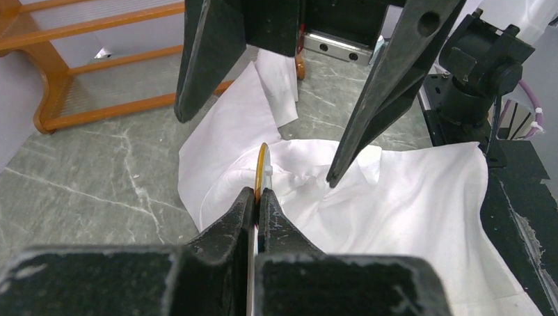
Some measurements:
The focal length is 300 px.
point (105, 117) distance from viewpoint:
55.2 centimeters
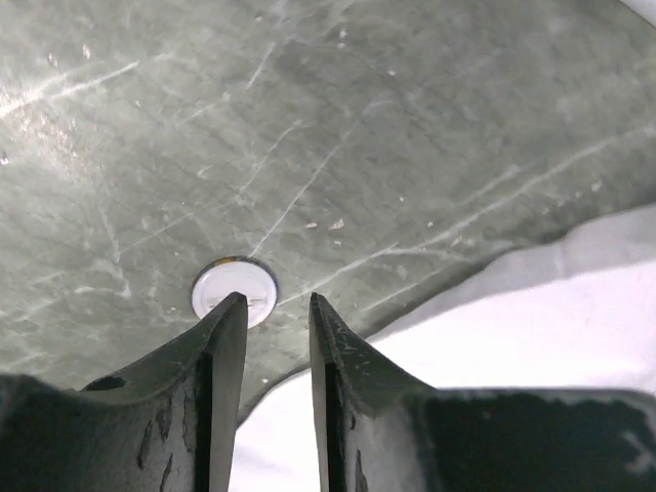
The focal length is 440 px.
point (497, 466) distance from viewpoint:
3.1 centimeters
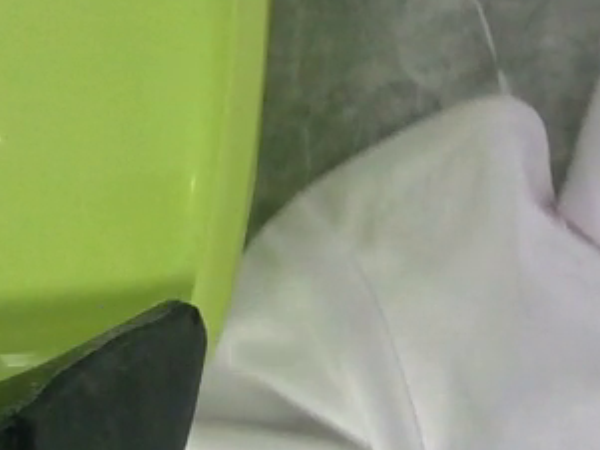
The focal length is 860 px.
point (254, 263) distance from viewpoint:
28.1 centimeters
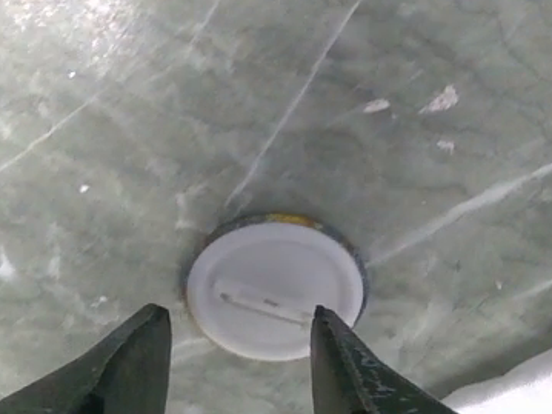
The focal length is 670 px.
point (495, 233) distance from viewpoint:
14.9 centimeters
